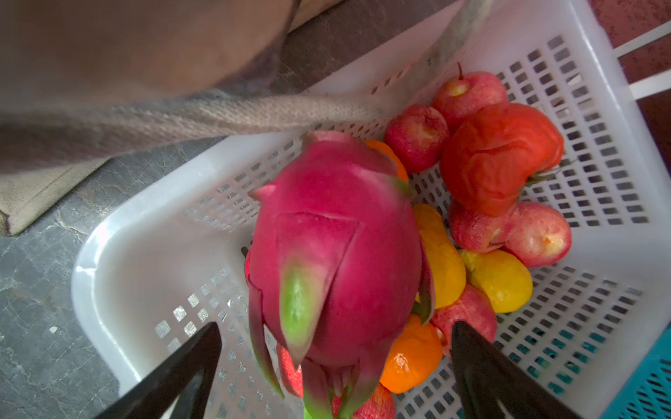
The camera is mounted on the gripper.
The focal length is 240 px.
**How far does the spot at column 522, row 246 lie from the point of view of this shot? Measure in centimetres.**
21.8 cm

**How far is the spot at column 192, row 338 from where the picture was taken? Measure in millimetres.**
84 mm

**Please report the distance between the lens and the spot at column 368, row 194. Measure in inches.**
3.6 in

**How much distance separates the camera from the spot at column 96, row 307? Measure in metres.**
0.098 m

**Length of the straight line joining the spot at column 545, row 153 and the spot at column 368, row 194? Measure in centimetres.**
13.4 cm

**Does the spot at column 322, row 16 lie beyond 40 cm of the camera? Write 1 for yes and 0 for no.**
0

